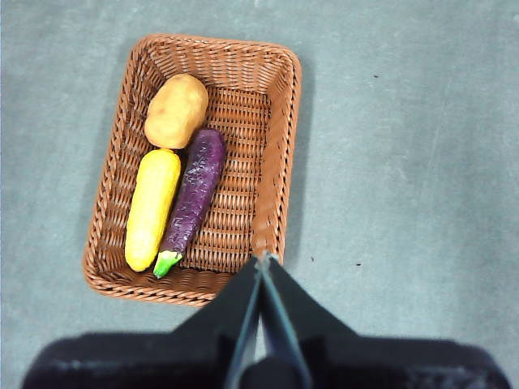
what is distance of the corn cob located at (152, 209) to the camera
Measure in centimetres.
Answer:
37.9 centimetres
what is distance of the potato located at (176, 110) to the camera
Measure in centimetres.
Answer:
39.5 centimetres
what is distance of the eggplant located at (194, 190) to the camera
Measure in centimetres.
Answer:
39.0 centimetres
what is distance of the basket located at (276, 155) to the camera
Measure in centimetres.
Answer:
40.5 centimetres
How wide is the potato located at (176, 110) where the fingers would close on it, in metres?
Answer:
0.059 metres
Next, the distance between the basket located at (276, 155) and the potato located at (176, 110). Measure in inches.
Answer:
4.7 inches
